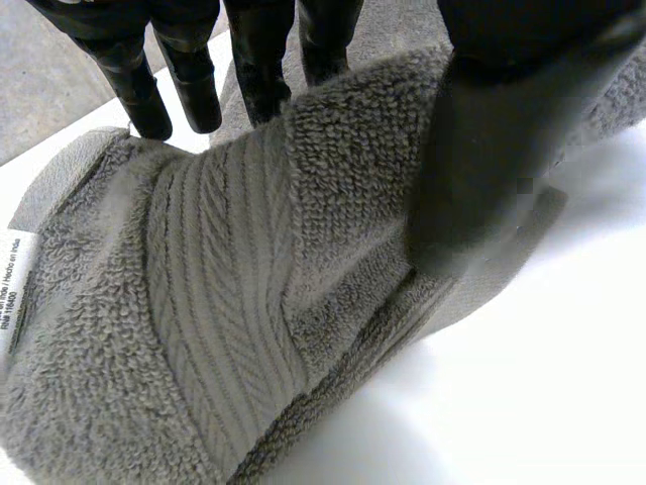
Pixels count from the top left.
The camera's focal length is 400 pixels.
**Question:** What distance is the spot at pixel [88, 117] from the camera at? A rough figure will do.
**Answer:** 63 centimetres

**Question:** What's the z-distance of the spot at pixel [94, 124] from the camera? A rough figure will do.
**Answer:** 60 centimetres

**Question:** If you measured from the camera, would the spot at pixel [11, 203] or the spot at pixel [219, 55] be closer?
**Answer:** the spot at pixel [11, 203]

